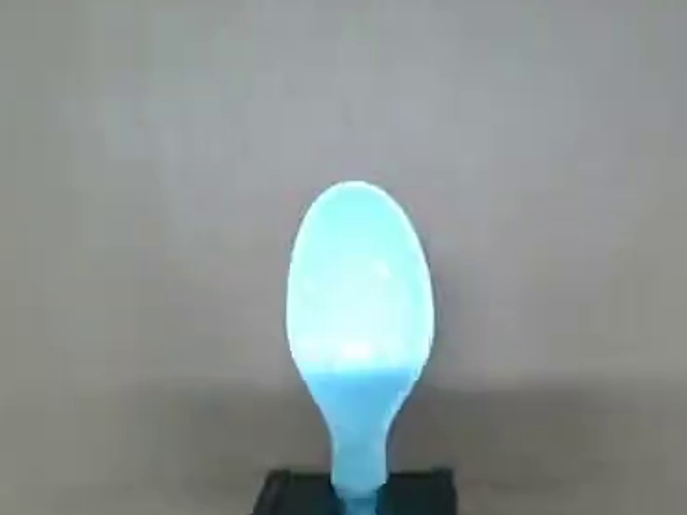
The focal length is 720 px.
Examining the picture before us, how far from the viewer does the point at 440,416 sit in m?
0.205

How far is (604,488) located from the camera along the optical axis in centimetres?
20.0

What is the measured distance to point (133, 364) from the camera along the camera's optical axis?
0.214 m

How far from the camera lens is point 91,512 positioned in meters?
0.216

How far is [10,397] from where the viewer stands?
21.9 cm

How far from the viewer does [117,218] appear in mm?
215

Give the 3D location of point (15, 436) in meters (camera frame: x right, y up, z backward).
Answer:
(-0.097, -0.053, -0.218)

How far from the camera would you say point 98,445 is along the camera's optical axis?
0.707ft

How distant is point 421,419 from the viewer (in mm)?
205

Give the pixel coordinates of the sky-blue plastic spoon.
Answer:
[359,298]
